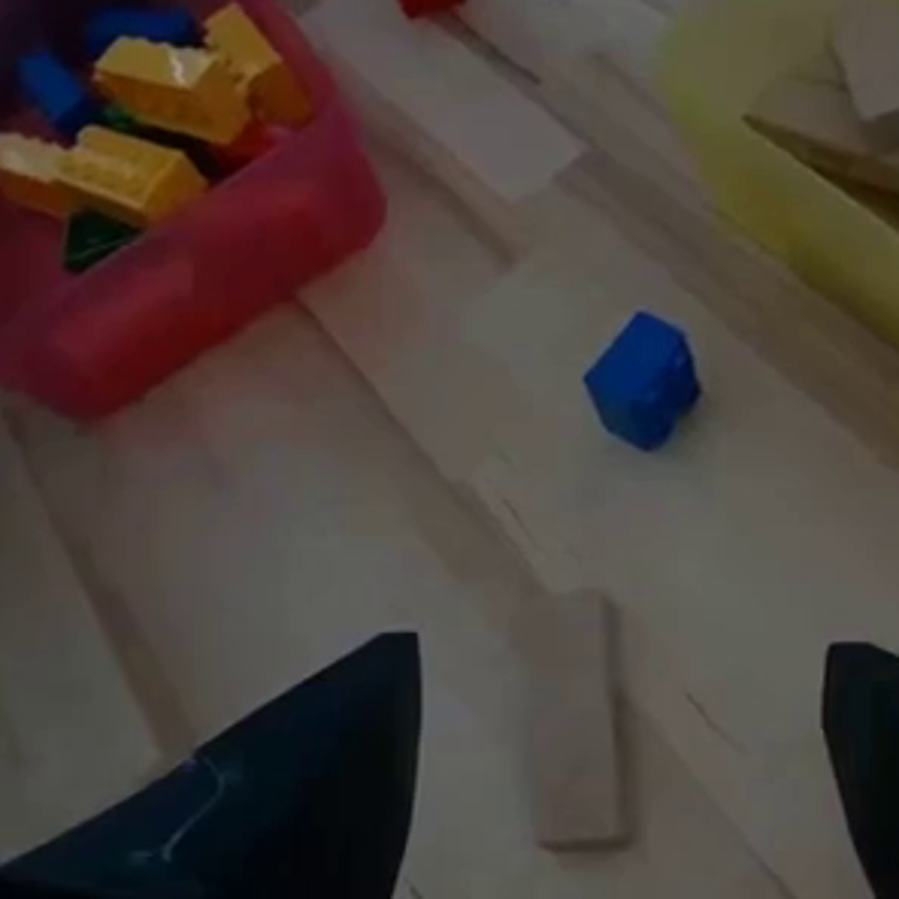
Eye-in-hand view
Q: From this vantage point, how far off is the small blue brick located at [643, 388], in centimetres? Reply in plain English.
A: The camera sees the small blue brick located at [643, 388] at a depth of 31.7 centimetres.
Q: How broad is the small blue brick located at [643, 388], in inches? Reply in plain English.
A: The estimated width of the small blue brick located at [643, 388] is 1.4 inches.
